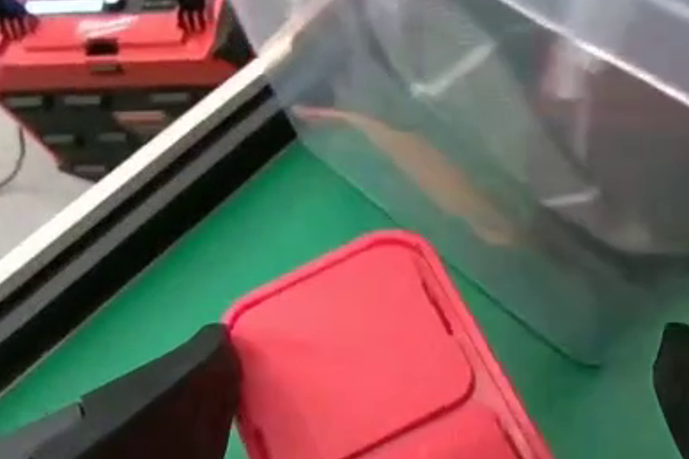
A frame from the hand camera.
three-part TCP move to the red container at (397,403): Left by 9 millimeters; down by 5 millimeters; back by 7 millimeters
